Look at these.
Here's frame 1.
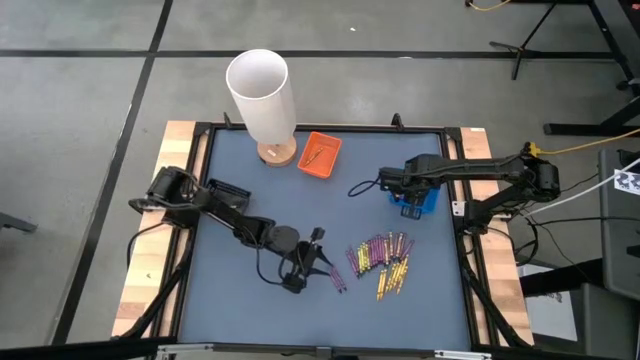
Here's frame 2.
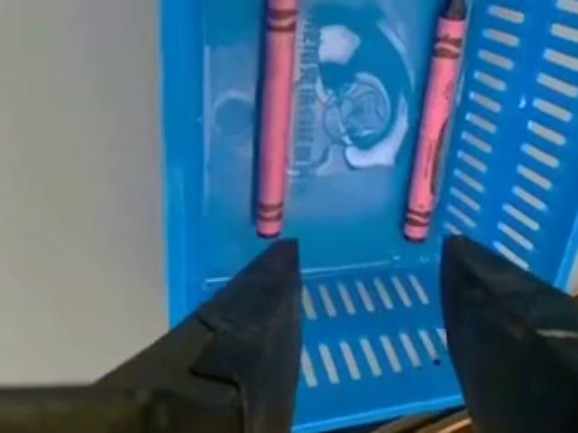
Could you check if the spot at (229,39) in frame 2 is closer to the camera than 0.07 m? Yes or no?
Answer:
no
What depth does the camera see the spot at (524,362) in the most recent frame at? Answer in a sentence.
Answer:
It's about 0.075 m away.
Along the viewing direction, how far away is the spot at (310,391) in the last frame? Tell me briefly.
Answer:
About 0.178 m from the camera.
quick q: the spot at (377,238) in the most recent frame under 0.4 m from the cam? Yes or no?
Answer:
yes
